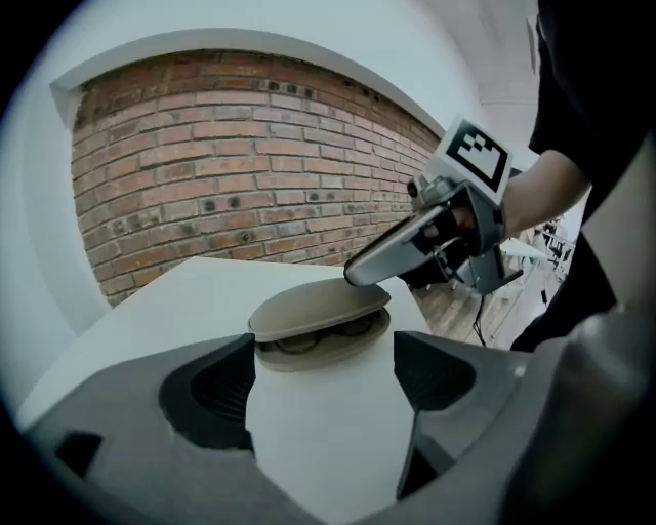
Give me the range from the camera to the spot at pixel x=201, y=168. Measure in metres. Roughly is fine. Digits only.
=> 0.34
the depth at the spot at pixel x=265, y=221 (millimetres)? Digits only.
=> 516
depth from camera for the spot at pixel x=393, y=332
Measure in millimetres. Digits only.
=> 189
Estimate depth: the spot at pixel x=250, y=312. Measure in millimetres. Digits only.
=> 222
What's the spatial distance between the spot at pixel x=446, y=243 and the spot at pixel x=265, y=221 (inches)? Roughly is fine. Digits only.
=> 21
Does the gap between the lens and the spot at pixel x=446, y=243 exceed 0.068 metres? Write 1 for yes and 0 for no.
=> 1
